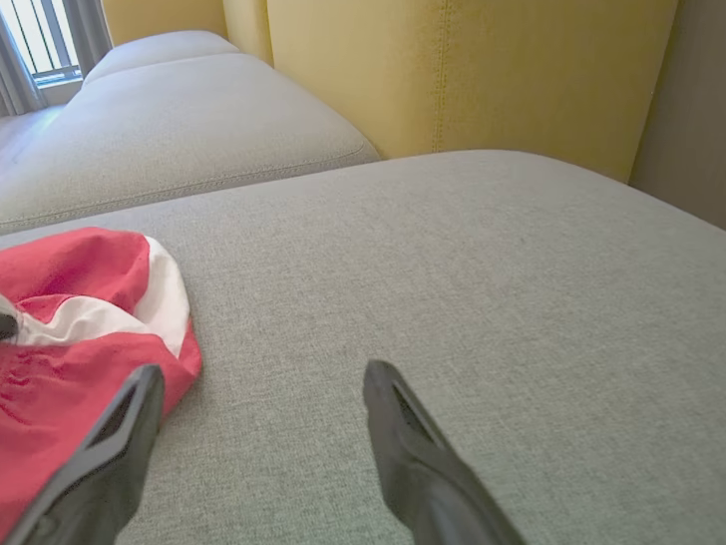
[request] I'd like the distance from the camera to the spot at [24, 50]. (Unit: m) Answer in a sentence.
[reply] I'd estimate 3.109 meters.
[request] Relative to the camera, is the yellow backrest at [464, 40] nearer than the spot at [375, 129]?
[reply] Yes
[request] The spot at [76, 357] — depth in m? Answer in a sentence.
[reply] It's 0.191 meters away.
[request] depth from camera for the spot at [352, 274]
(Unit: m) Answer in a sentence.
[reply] I'd estimate 0.296 meters.
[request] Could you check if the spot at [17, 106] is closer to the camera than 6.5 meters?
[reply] Yes
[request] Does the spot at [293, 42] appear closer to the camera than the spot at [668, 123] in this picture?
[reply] No
